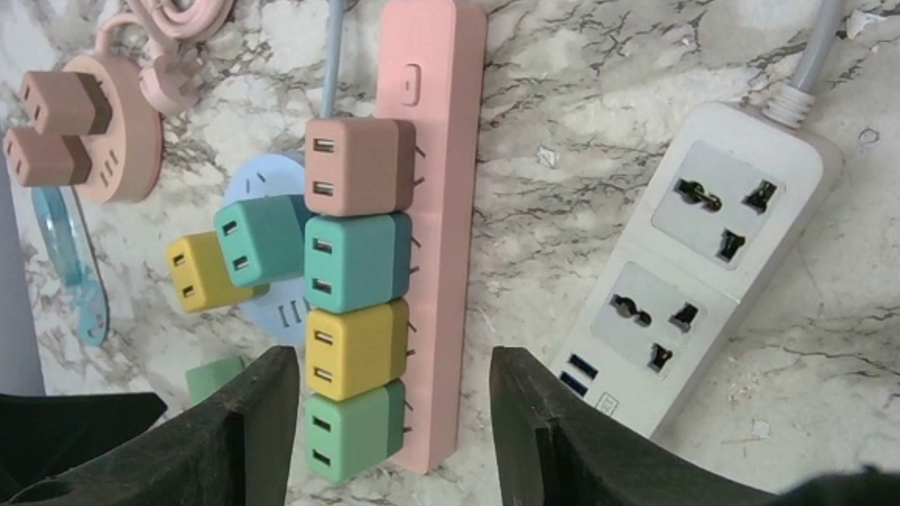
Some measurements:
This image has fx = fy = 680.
In the camera's view, which way, left or right, should the white power strip be pushed to move it away from the gripper?
right
To close the gap between the white power strip and the plug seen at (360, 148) by moving only the plug, which way should the arm slide it in the image, right or left?
right
